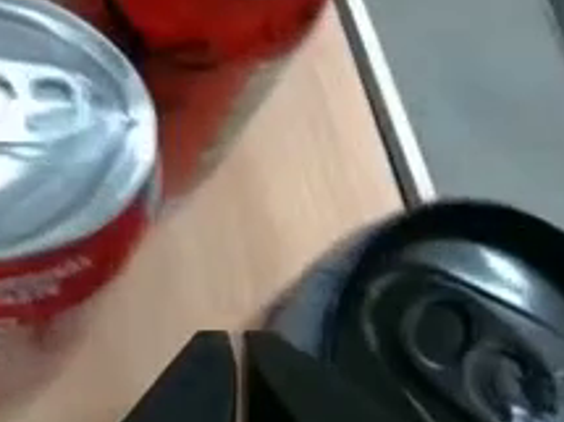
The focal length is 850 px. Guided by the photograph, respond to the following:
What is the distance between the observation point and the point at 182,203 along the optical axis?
27.5 centimetres

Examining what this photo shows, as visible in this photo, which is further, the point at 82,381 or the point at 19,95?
the point at 82,381

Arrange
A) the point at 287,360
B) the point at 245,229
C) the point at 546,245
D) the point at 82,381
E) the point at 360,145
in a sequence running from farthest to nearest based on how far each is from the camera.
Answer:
the point at 360,145 → the point at 245,229 → the point at 82,381 → the point at 546,245 → the point at 287,360

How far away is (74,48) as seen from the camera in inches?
5.79

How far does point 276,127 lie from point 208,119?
11.1 centimetres

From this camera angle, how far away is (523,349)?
4.75 inches

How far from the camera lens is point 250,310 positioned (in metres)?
0.279

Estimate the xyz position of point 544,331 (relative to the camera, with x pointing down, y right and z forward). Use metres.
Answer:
(0.017, 0.036, 0.123)

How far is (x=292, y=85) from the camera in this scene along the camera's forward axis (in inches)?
12.61

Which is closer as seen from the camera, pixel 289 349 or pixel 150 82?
pixel 289 349

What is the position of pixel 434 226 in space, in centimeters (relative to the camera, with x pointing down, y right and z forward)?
(0.2, 2.1, 12.2)

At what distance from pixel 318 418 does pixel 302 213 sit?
22.2cm

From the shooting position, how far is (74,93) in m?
0.143

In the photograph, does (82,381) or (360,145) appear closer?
(82,381)

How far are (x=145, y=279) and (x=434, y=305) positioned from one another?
0.164m

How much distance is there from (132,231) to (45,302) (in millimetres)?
19

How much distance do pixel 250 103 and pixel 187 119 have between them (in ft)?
0.056

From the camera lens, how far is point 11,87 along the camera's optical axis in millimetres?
139

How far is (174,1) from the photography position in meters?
0.170

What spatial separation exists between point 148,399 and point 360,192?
0.235 m

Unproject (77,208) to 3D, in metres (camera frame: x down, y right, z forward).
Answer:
(0.000, -0.033, 0.136)

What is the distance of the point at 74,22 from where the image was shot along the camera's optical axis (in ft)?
0.492

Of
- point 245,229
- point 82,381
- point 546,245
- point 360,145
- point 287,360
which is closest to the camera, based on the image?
point 287,360
